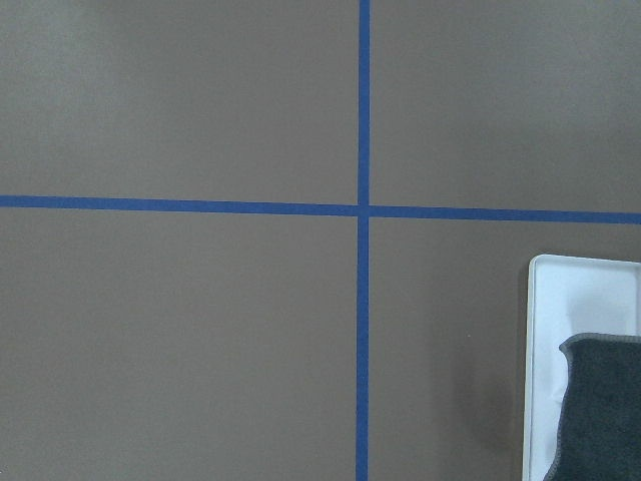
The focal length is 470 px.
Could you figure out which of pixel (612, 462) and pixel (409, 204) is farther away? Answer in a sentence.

Of pixel (612, 462) and pixel (409, 204), the camera is farther from pixel (409, 204).

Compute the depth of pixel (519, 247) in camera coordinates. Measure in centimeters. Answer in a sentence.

From where the picture was taken, pixel (519, 247) is about 40.9 cm away.

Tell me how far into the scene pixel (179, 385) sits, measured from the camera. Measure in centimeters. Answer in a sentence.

Measured from the camera, pixel (179, 385) is 38.1 cm away.

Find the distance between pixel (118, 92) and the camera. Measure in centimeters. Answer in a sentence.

From where the picture was taken, pixel (118, 92) is about 40.8 cm away.

